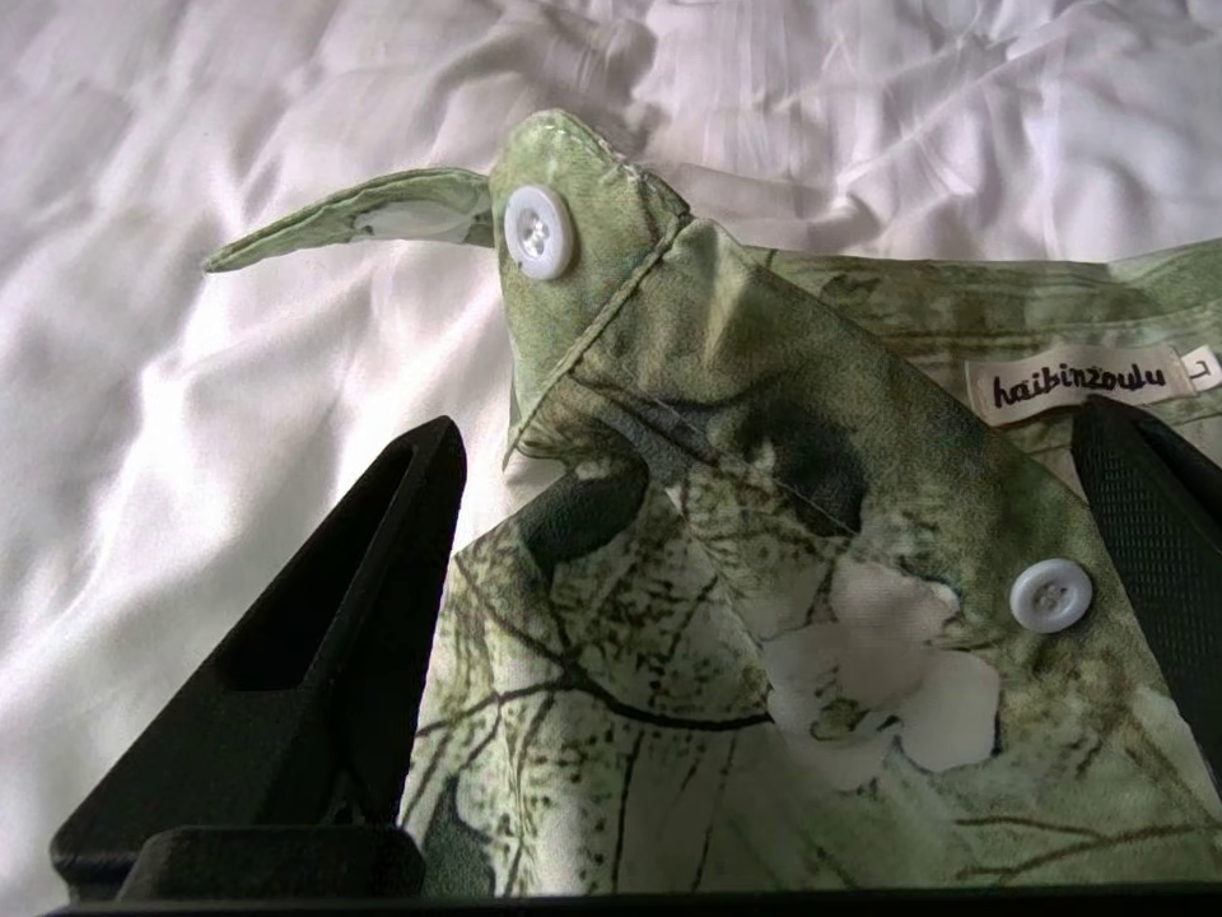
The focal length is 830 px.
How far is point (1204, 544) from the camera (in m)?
0.092
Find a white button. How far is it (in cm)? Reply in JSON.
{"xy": [1054, 583], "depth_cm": 12.4}
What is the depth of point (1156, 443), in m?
0.108
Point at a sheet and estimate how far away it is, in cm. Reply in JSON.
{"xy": [138, 409], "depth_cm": 22.2}
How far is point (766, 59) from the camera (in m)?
0.287
